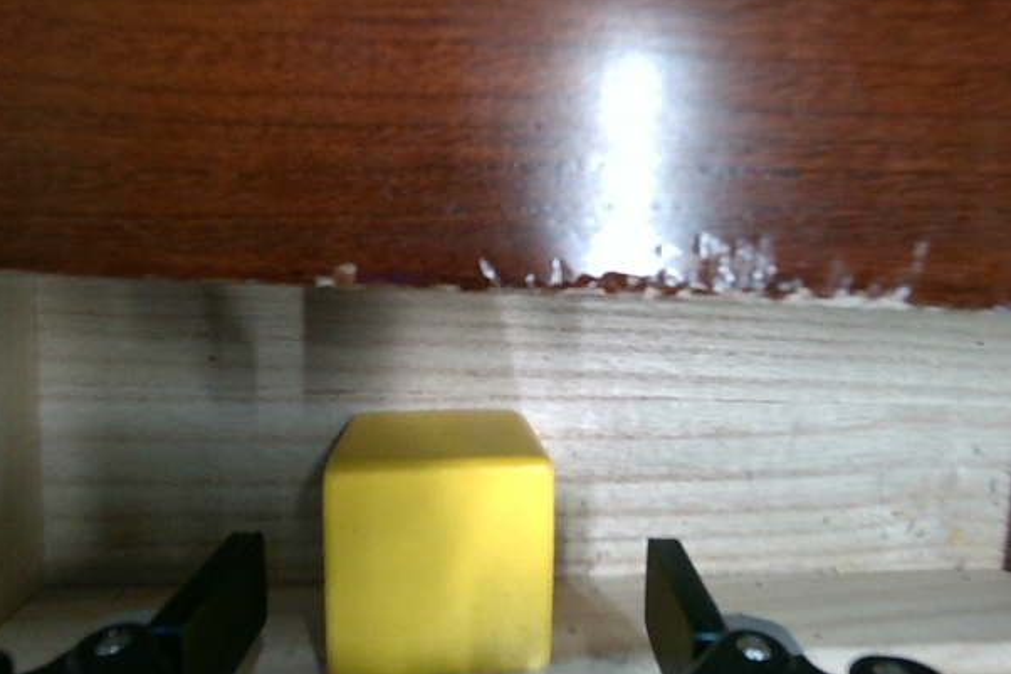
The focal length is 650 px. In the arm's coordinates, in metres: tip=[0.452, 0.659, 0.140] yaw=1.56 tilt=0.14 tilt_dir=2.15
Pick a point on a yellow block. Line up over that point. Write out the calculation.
Yellow block: pixel (439, 542)
Where the gripper would land: (461, 553)
Gap right in the picture ≈ -0.006 m
Gap up in the picture ≈ 0.012 m
Picture right, in the arm's axes = (cos(yaw), sin(yaw)) = (cos(1.56), sin(1.56)) = (0.011, 1.000)
Picture up, in the arm's axes = (-sin(yaw), cos(yaw)) = (-1.000, 0.011)
Move = gap right × picture right + gap up × picture up = -0.006 × (0.011, 1.000) + 0.012 × (-1.000, 0.011) = (-0.012, -0.006) m
Target = tip + move = (0.452, 0.659) + (-0.012, -0.006) = (0.440, 0.653) m
Length of the move = √((-0.012)² + (-0.006)²) = 0.013 m
Already lined up (within 0.02 m)? 0.013 < 0.02, so yes
